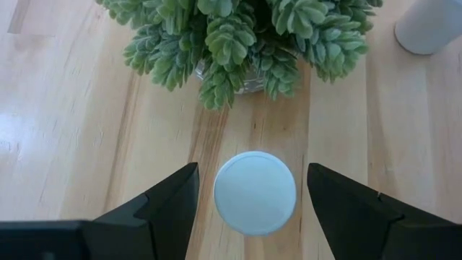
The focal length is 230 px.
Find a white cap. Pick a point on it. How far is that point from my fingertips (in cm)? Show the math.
Where the fingertips would meet: at (254, 173), depth ~ 11.0 cm
White cap: at (254, 188), depth ~ 10.3 cm
Ahead = object depth - fingertip depth = 10.3 - 11.0 = -0.7 cm
Right of the fingertips ~ -0.1 cm
Down from the fingertips ~ 0.6 cm
Straight-line distance = sqrt(ahead**2 + right**2 + down**2) = sqrt((-0.7)**2 + (-0.1)**2 + 0.6**2) = 0.9 cm
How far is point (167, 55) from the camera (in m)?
0.103
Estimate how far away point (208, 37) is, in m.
0.086
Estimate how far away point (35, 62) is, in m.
0.206
